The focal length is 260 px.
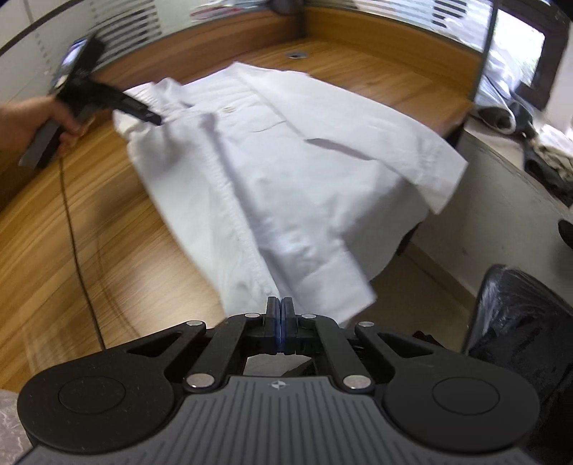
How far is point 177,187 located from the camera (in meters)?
0.313

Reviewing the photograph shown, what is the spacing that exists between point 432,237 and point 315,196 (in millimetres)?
774

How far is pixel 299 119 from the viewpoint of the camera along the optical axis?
36.0 centimetres

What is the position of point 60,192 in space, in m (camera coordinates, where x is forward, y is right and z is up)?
(0.378, -0.402, 0.092)

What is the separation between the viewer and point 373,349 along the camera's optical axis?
7.2 cm

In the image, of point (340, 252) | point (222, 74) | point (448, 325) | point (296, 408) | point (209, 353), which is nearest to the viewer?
point (296, 408)

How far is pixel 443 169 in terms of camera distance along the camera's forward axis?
1.005 feet

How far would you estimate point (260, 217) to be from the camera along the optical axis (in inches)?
11.42

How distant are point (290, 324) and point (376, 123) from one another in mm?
340

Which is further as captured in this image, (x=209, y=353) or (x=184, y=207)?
(x=184, y=207)

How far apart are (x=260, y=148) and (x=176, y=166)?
116 millimetres

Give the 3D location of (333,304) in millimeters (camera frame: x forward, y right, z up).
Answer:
(238, 54, -58)

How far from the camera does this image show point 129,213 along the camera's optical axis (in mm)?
321

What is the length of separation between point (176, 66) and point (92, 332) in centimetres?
59.8

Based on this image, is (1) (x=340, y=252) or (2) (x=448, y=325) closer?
(1) (x=340, y=252)

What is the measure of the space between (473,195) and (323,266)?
672 mm

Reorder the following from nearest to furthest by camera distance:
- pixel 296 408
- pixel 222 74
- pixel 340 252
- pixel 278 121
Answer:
1. pixel 296 408
2. pixel 340 252
3. pixel 278 121
4. pixel 222 74

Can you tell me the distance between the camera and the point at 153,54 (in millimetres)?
459

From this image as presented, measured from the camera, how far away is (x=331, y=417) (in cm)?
4.4

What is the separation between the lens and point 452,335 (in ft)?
2.712

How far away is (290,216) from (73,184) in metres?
0.408

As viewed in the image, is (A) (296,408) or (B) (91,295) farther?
(B) (91,295)

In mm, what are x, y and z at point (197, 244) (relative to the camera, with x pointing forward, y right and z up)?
(267, -79, -2)
